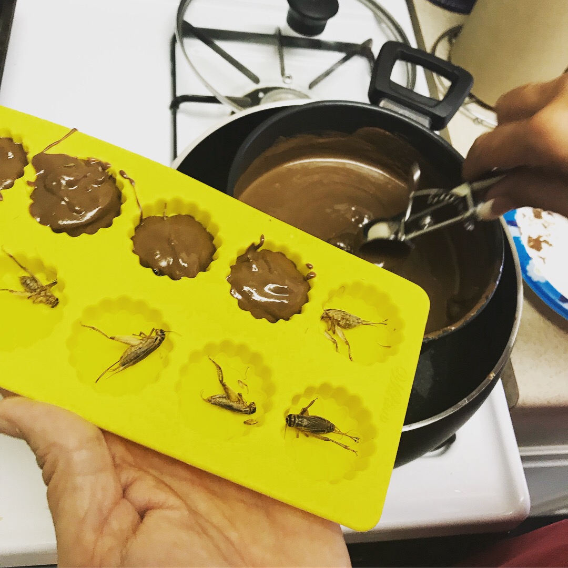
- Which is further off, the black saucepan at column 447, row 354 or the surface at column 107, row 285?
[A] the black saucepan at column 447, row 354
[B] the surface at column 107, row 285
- [A] the black saucepan at column 447, row 354
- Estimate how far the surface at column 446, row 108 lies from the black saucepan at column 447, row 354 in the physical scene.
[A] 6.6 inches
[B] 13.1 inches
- [A] 6.6 inches
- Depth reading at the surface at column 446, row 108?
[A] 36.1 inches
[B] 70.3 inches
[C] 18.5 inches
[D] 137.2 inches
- [C] 18.5 inches
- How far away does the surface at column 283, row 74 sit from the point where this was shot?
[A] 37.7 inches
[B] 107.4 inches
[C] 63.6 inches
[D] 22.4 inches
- [D] 22.4 inches
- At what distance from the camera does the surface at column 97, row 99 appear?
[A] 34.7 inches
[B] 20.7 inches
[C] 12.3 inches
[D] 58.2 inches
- [B] 20.7 inches
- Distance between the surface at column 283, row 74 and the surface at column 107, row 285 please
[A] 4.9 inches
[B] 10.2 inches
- [B] 10.2 inches
